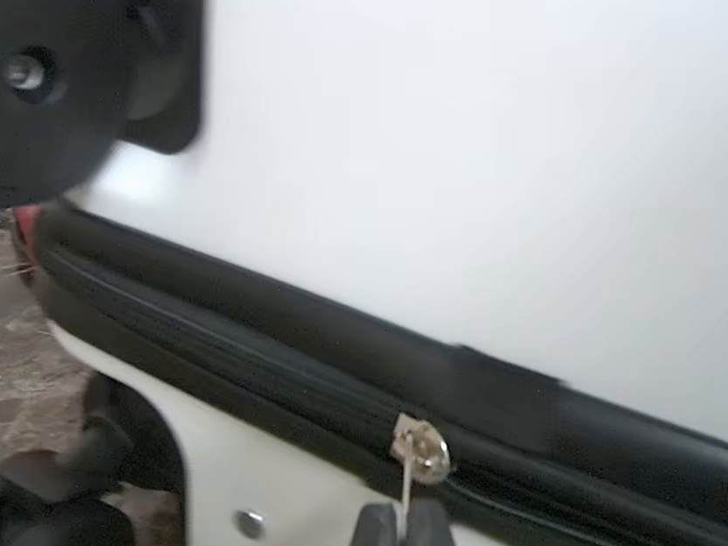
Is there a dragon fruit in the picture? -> No, there is no dragon fruit in the picture.
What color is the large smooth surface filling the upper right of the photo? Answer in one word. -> White
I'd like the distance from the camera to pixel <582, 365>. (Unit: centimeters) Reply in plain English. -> Maybe 11.4 cm.
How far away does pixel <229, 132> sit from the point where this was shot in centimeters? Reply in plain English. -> It's roughly 14.1 cm from the lens.
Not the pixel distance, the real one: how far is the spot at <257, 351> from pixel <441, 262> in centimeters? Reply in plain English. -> About 4.8 cm apart.
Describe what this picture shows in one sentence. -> A close-up of a smooth white object with a black band running diagonally across it, a small shiny metal piece on the band, and dark gripper tips at the bottom edge.
